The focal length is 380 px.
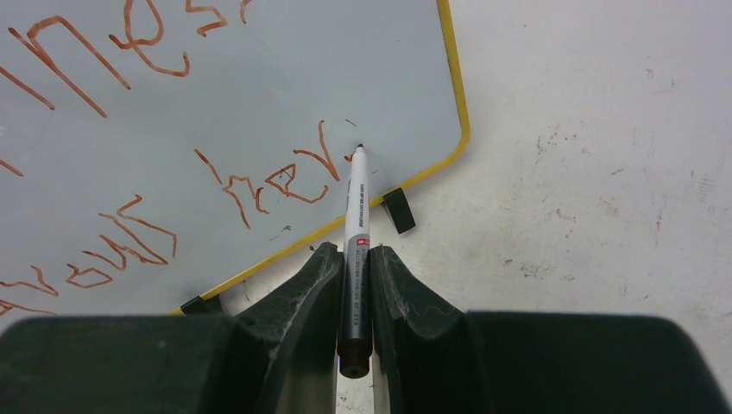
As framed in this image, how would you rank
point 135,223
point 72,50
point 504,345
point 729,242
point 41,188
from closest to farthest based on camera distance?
1. point 504,345
2. point 72,50
3. point 41,188
4. point 135,223
5. point 729,242

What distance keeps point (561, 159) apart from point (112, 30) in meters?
0.26

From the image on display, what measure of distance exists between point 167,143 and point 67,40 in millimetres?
52

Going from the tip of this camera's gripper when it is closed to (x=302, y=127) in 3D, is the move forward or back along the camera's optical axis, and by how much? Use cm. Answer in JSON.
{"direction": "forward", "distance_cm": 4.3}

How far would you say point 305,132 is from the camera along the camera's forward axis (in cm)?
19.4

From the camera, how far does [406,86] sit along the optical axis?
0.648 ft

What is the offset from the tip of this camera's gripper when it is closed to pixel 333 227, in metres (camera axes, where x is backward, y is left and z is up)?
(-0.095, 0.016, 0.005)

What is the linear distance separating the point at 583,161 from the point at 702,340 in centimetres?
12.5

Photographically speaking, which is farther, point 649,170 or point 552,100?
point 552,100

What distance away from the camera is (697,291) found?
8.78 inches

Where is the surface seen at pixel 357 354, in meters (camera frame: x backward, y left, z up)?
(-0.102, 0.001, -0.040)

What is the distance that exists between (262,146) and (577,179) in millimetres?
206

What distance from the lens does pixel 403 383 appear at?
0.175ft

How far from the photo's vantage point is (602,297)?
0.23 metres

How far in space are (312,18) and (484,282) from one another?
183 millimetres

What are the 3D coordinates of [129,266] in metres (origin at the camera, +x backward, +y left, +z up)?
(-0.208, 0.130, -0.033)

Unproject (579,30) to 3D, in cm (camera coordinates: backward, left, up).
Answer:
(-28.6, -16.7, 13.6)

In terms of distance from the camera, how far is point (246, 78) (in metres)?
0.17

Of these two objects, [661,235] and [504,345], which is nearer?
[504,345]

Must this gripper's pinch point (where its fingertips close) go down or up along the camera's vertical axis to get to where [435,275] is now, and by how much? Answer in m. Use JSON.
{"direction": "down", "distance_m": 0.027}

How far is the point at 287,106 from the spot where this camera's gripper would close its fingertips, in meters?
0.08

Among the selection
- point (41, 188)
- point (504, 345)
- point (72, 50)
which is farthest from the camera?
point (41, 188)

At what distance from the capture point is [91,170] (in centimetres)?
17.0

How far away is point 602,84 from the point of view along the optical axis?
0.27m

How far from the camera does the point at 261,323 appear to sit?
0.07 m

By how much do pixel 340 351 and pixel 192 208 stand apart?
13.3cm
